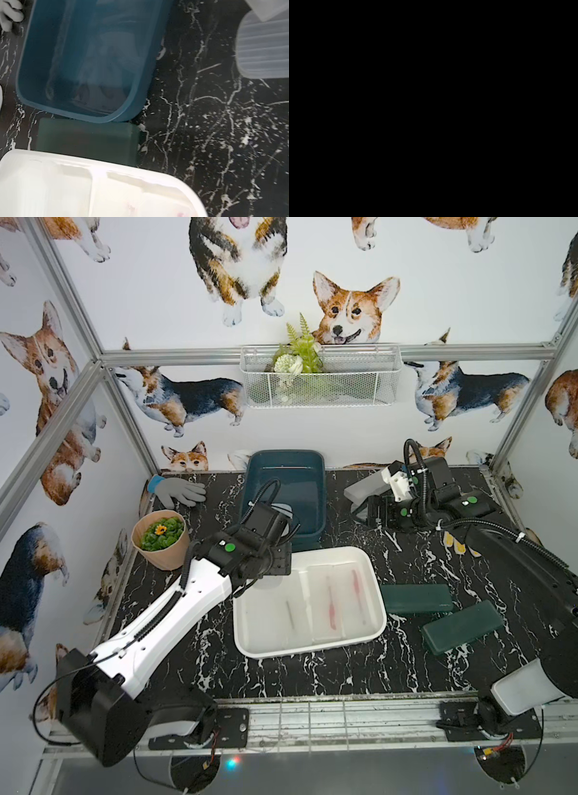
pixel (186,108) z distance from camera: 333 millimeters
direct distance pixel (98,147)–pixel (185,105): 136 millimeters
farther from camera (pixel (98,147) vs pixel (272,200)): pixel (98,147)
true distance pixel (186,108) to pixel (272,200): 136 millimeters
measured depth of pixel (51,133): 387 millimeters
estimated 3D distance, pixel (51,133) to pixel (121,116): 168 millimeters
